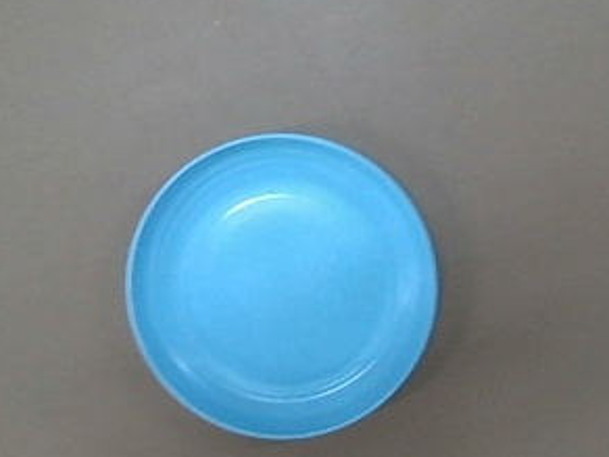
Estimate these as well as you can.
Could you estimate how far the blue plate is from the camera? Roughly is fine. Tell me briefly. Relative to the camera, the blue plate sits at a depth of 21 inches.
How wide must the gripper open to fit around the blue plate? Roughly is fine. Tell me briefly. The blue plate has a width of 8 inches.
